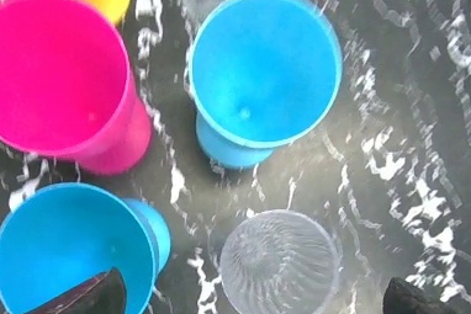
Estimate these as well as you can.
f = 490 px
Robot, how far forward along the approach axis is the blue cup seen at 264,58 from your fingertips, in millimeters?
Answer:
About 209 mm, forward only.
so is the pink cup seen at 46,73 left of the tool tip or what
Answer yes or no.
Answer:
yes
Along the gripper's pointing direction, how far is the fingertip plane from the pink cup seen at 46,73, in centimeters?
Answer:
19 cm along the approach axis.
